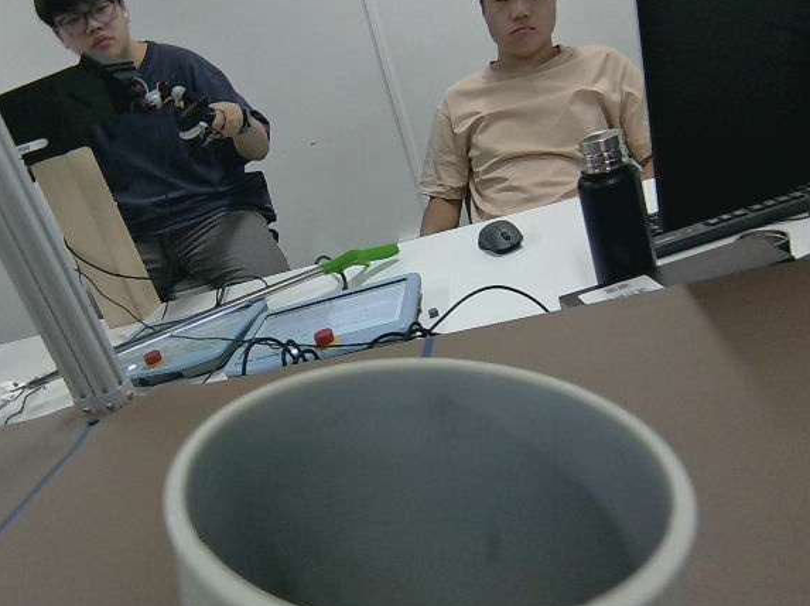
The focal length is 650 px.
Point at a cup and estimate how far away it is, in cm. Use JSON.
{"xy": [380, 489], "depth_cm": 17.1}
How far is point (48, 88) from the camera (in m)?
1.303
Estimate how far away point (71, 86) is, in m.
1.292
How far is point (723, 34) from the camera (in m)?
0.602
